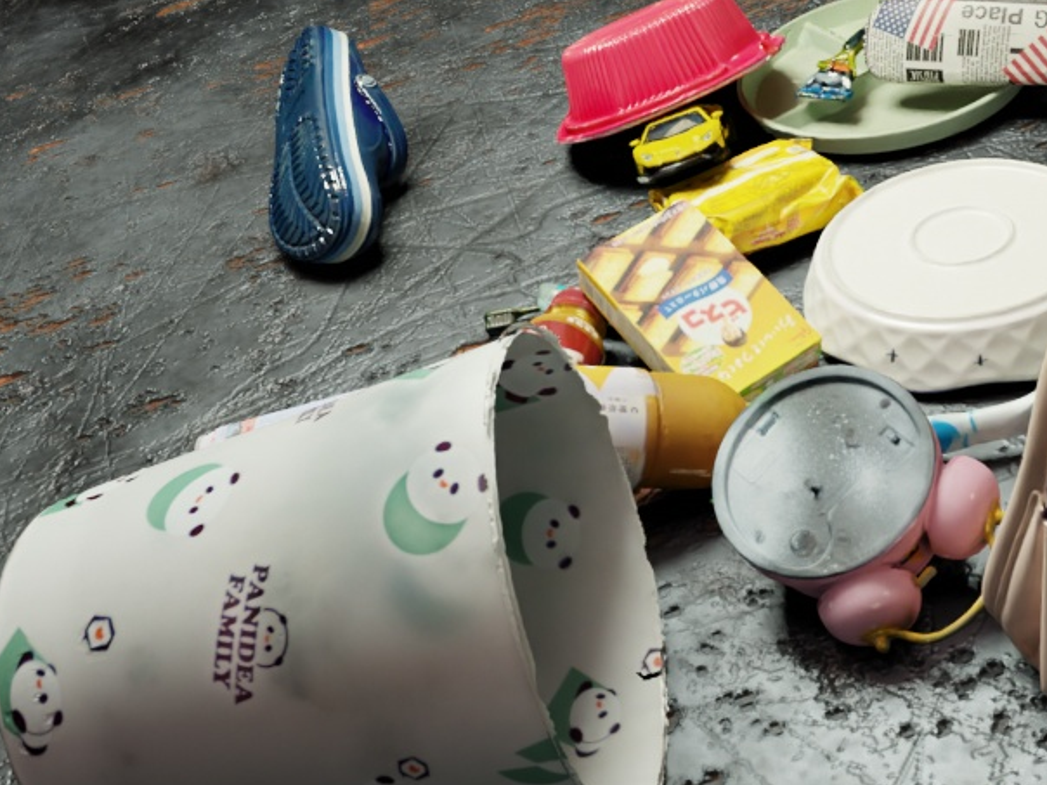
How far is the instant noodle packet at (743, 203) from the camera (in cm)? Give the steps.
Edge pixels: (650, 199), (862, 190)
Physical span ≈ 14.6 cm
Span in the image = √((862 − 650)² + (199 − 190)²) = 212 px
Focal length ≈ 1590 px
Depth = focal length × physical span ÷ span in the image = 1590 × 14.6 ÷ 212 = 109.5 cm
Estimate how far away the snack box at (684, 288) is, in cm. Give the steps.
Edge pixels: (622, 232), (767, 386)
Physical span ≈ 13.0 cm
Span in the image = √((767 − 622)² + (386 − 232)²) = 212 px
Depth = focal length × physical span ÷ span in the image = 1590 × 13.0 ÷ 212 = 97.5 cm
